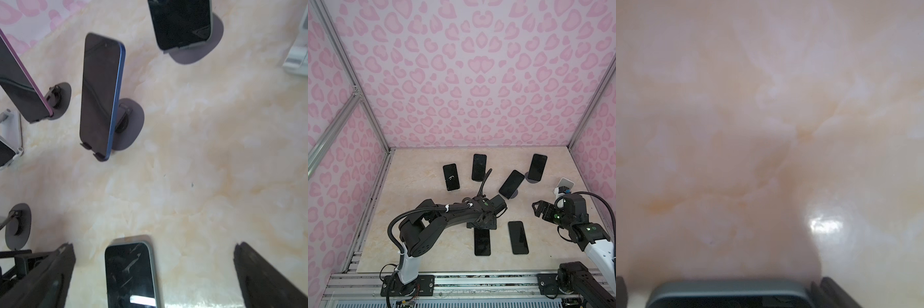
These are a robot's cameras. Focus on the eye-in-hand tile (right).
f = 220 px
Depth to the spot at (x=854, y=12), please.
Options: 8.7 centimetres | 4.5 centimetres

8.7 centimetres

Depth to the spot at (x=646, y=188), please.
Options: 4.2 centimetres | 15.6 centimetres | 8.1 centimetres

8.1 centimetres

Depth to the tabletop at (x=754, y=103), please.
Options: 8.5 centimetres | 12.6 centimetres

8.5 centimetres

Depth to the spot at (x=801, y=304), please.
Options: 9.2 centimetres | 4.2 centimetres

9.2 centimetres

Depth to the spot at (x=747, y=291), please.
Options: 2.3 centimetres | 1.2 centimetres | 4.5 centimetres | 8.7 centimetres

8.7 centimetres

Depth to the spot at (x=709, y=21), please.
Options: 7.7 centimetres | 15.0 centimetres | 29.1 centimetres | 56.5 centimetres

7.7 centimetres

